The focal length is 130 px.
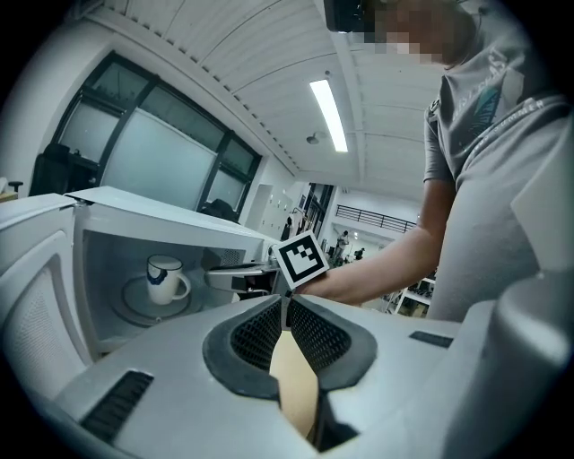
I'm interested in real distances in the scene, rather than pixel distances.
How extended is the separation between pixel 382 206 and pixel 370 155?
10.808 ft

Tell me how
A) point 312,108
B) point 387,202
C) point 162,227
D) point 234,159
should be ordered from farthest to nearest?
point 387,202, point 234,159, point 312,108, point 162,227

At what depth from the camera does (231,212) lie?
54.59 inches

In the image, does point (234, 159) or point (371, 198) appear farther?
point (371, 198)

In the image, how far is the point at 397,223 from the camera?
4.477 metres

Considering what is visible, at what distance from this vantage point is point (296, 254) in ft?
0.598

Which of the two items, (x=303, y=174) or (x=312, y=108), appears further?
(x=303, y=174)

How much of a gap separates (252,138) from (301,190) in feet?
8.076

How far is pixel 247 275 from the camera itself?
0.605 ft

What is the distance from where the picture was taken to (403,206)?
4446mm

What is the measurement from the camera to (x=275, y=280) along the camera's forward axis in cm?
17.9

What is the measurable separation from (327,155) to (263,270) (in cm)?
326.7

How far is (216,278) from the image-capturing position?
0.189 m

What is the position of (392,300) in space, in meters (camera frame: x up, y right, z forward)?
(-1.540, 2.241, 2.348)

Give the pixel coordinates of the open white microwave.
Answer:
(153, 214)

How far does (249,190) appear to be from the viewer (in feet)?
9.955

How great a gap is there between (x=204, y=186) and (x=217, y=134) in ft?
3.673

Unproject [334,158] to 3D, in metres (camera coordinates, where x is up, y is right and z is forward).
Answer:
(1.645, 1.018, 2.808)
